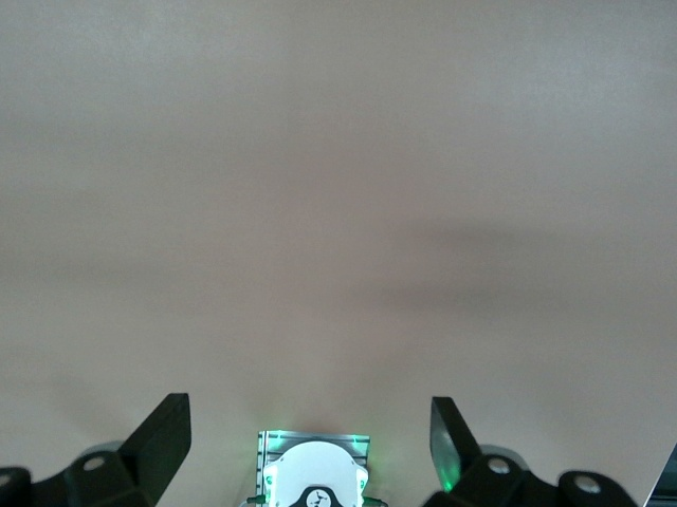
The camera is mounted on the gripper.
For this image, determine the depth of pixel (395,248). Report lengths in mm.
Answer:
The depth is 606 millimetres.
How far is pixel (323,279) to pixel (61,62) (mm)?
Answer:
Somewhere around 438 millimetres.
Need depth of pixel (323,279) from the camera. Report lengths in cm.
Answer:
The depth is 61.7 centimetres.
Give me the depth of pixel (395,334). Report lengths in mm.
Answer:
Close to 654 millimetres.
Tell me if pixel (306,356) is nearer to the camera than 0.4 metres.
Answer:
No
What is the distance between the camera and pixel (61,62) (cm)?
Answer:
Its depth is about 50.6 centimetres.
